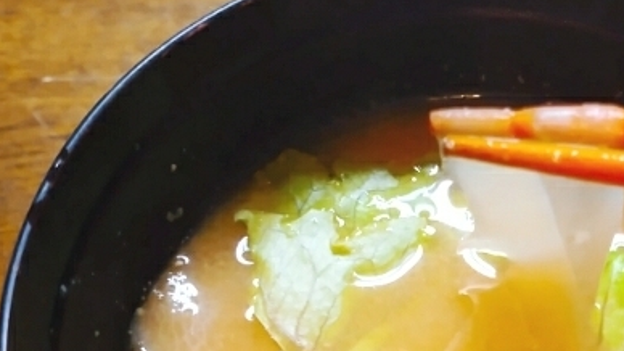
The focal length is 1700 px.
Compute the depth of the wilted lettuce at (330, 242) in camera coordinates. Measure in inches. Format: JSON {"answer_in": 8.9}
